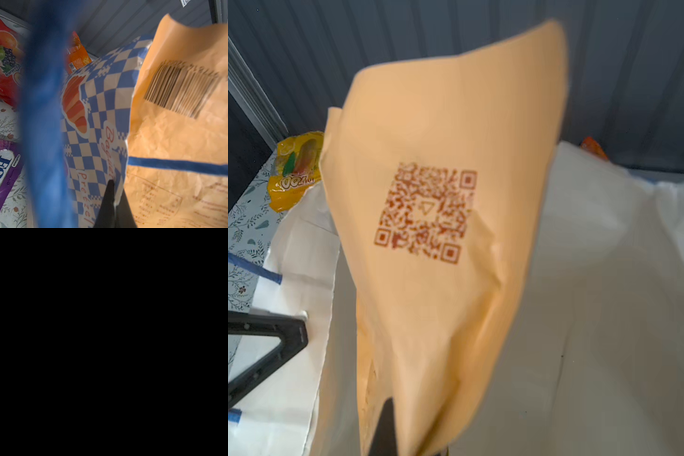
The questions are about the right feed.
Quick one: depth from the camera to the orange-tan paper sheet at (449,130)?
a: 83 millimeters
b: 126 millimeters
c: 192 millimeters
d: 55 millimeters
a
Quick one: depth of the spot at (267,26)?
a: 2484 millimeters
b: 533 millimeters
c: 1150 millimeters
b
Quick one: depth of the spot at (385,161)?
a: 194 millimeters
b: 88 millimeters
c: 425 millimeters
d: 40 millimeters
b
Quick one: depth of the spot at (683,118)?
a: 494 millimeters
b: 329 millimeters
a
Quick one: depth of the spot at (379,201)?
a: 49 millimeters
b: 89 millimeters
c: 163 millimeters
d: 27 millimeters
b
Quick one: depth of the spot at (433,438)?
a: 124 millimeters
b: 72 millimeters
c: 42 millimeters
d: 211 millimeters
b
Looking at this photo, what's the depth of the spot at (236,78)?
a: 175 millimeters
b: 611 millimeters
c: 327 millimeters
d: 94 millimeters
b
